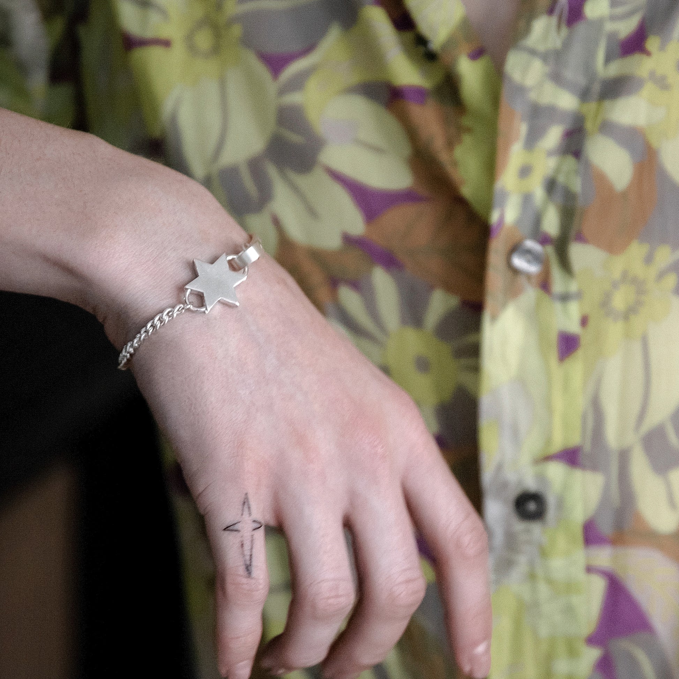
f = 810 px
please estimate depth for the spot at pixel x=62, y=431
No need to be exact. Use a full sentence. Answer: The camera is separated from the spot at pixel x=62, y=431 by 349 mm.
please estimate depth for the silver star charm
No need to be exact. Use a full sentence. Answer: The camera is separated from the silver star charm by 256 mm.
please estimate depth for the sterling silver bracelet
No need to be exact. Use a full sentence. Answer: The camera is separated from the sterling silver bracelet by 254 mm.
please estimate depth for the spot at pixel x=427, y=377
No need to be exact. Use a full sentence. Answer: The camera is separated from the spot at pixel x=427, y=377 by 306 mm.
please estimate depth for the spot at pixel x=247, y=265
No need to be exact. Use a full sentence. Answer: The camera is separated from the spot at pixel x=247, y=265 by 265 mm.
